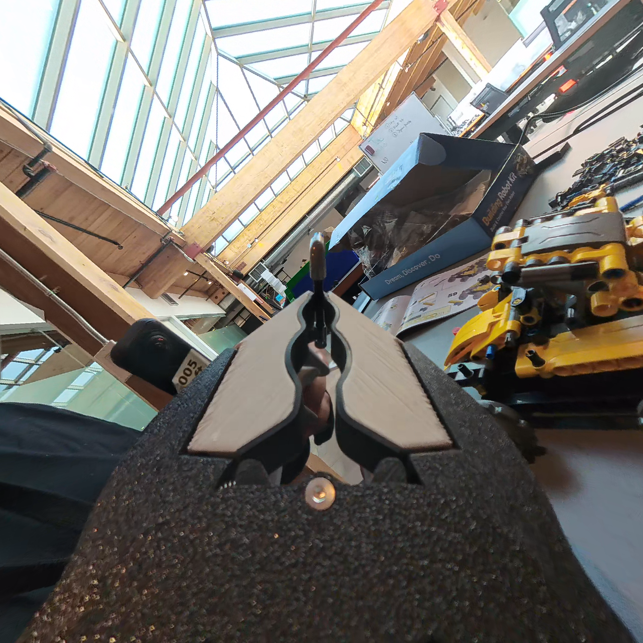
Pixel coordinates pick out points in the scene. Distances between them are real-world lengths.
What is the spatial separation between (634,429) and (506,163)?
1.509 ft

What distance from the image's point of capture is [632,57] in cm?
143.3

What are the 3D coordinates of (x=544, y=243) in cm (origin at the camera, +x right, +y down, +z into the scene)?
(10.2, -3.6, 12.4)

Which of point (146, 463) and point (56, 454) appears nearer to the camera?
point (146, 463)

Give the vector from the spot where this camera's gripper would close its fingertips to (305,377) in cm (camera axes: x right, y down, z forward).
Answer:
(-1.0, 5.1, 2.7)

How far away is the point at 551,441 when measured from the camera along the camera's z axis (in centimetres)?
14.7

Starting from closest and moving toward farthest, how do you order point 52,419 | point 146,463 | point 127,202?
point 146,463
point 52,419
point 127,202

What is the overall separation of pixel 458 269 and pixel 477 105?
5102 mm

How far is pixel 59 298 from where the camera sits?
0.80m

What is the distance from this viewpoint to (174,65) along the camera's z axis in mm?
4363

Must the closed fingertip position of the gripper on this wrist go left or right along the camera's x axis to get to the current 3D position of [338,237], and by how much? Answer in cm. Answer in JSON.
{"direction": "right", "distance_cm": 3.8}

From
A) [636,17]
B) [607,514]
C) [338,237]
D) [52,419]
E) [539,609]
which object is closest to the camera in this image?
[539,609]

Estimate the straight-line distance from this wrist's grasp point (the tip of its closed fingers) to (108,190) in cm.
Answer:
397.2

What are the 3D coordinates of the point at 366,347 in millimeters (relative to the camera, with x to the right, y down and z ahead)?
(16, 9, 96)

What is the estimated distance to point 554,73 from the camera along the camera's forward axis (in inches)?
57.74

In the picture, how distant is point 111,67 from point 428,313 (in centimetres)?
530.0

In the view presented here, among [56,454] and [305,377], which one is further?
[56,454]

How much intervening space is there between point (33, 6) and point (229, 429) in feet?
15.46

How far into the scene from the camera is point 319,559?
43 millimetres

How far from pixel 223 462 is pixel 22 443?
0.991 feet

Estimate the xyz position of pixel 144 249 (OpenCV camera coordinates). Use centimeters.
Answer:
(-307.8, -125.2, 470.1)

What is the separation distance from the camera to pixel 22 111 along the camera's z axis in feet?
9.02

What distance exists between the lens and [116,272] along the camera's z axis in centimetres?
454.9

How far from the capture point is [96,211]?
340.9 cm

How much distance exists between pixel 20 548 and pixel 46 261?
96.8 centimetres

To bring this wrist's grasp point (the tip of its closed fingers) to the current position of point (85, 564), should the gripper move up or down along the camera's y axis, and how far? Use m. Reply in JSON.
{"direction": "down", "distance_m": 0.055}

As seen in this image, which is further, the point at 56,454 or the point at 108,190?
the point at 108,190
